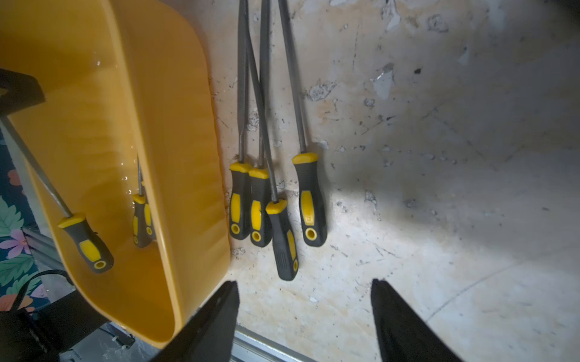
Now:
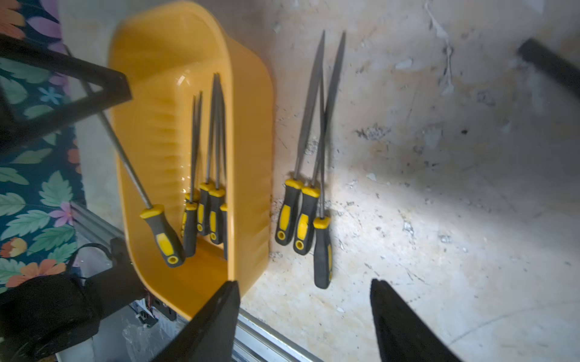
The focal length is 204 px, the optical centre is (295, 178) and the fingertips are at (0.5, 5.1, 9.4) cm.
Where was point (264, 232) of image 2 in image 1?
[219, 227]
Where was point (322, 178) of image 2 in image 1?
[269, 155]
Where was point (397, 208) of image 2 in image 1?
[355, 177]
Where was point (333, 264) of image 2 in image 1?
[298, 252]
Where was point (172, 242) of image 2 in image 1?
[98, 247]
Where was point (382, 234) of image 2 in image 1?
[344, 209]
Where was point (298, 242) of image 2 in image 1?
[255, 233]
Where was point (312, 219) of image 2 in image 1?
[265, 204]
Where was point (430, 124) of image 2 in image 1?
[378, 69]
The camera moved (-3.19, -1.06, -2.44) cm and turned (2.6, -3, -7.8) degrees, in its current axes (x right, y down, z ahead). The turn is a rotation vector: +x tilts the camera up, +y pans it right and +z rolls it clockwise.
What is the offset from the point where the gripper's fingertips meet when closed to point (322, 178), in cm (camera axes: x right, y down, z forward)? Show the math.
Match in image 1: (269, 155)
Lens distortion: small
Without the rotation = (269, 155) rotated by (-2.6, 3, 7.8) degrees = (283, 162)
Disparity in x = 283 - 322 = -39 px
Pixels from centre = 283 - 295 = -12 px
Depth = (focal length * move right - pixels from centre * move ahead) / disparity = (204 * (-3.19) - (-12) * (-2.44)) / (-39) = (-650.76 - 29.28) / (-39) = -680.04 / (-39) = 17.4 cm
Right of the camera = (x - centre x) * depth / focal length = (322 - 295) * 17.4 / 204 = 2.3 cm
Down from the camera = (y - centre y) * depth / focal length = (178 - 178) * 17.4 / 204 = 0.0 cm
Offset = (right, down, depth) - fingertips = (2.3, 0.0, 17.4) - (0.5, 5.1, 9.4) = (1.8, -5.1, 8.0) cm
Between the fingers? no
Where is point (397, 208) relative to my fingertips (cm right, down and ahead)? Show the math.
Match in image 1: (355, 177)
Lens distortion: small
Without the rotation = (355, 177) rotated by (-2.6, 3, 7.8) degrees = (366, 195)
Disparity in x = 366 - 397 = -31 px
Pixels from centre = 366 - 295 = 71 px
Depth = (focal length * move right - pixels from centre * move ahead) / disparity = (204 * (-3.19) - 71 * (-2.44)) / (-31) = (-650.76 - (-173.24)) / (-31) = -477.52 / (-31) = 15.4 cm
Right of the camera = (x - centre x) * depth / focal length = (397 - 295) * 15.4 / 204 = 7.7 cm
Down from the camera = (y - centre y) * depth / focal length = (208 - 178) * 15.4 / 204 = 2.3 cm
Offset = (right, down, depth) - fingertips = (7.7, 2.3, 15.4) - (0.5, 5.1, 9.4) = (7.2, -2.8, 6.0) cm
Between the fingers? no
